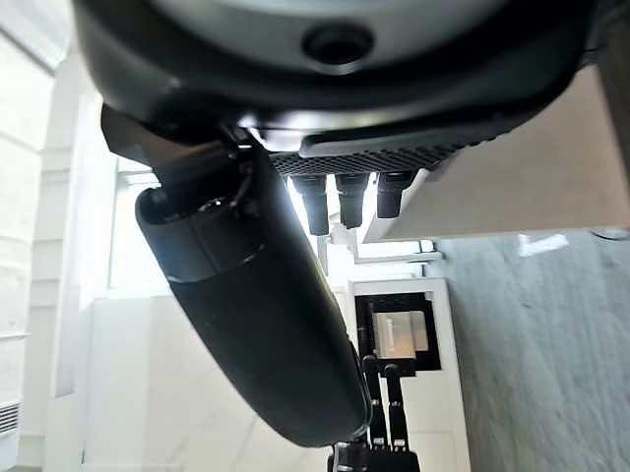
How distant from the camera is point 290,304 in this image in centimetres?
7.5

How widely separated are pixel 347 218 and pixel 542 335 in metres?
1.490

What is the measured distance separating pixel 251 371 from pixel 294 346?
0.046 feet

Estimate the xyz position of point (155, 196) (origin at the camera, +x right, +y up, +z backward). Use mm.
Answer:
(-35, 11, -65)

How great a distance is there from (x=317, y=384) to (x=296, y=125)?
0.070 metres

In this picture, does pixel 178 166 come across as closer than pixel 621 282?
Yes

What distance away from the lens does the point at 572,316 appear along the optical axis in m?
1.075

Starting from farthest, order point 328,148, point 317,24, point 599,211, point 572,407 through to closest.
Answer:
point 572,407 > point 599,211 > point 328,148 > point 317,24

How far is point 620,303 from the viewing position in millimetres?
886

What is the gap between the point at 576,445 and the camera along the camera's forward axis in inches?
42.56

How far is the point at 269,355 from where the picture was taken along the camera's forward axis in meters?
0.079

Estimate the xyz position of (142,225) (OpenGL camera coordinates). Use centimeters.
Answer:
(-3.7, 0.5, -6.4)

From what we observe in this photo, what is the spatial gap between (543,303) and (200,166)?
5.048 ft

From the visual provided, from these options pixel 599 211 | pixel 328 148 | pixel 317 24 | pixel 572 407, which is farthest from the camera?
pixel 572 407

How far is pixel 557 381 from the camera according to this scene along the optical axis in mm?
1170

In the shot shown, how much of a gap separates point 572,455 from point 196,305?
1638mm

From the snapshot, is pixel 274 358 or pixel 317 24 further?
pixel 274 358

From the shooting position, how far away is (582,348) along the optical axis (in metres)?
1.035

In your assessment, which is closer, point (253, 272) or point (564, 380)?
point (253, 272)

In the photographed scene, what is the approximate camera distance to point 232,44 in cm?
4.7

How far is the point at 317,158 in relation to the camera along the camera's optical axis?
0.289ft

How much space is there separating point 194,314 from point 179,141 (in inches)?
1.61

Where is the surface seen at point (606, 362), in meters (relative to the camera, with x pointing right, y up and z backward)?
(0.948, -0.371, -0.940)
